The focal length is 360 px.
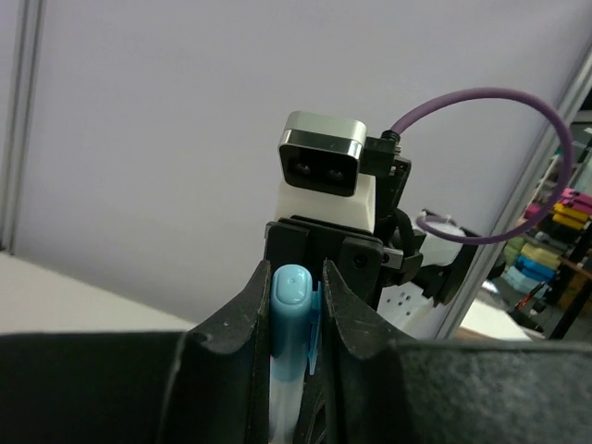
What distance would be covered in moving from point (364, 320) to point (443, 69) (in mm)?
698

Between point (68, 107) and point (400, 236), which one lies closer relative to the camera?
point (400, 236)

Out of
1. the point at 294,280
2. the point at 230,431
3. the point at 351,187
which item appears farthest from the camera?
the point at 351,187

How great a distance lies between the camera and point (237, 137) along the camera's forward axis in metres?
0.735

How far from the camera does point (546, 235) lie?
4.296m

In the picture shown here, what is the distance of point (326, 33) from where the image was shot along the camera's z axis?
66.7cm

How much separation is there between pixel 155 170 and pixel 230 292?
0.316m

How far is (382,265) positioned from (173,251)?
702mm

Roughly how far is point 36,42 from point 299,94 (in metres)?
0.539

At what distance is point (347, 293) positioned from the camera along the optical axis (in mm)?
113

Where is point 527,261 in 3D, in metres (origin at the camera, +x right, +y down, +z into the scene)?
(2.776, 0.461, 4.407)

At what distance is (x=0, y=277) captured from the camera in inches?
27.77

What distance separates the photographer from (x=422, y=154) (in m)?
0.708

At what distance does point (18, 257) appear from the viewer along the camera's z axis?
2.821 feet

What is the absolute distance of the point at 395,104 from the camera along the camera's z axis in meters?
0.690

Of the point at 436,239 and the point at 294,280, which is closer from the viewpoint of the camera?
the point at 294,280

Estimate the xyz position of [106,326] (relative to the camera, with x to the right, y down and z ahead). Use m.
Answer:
(-0.370, 0.196, 0.684)

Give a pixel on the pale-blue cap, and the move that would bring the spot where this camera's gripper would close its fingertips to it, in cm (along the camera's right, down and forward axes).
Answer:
(293, 305), offset (-0.1, 0.7, -3.6)
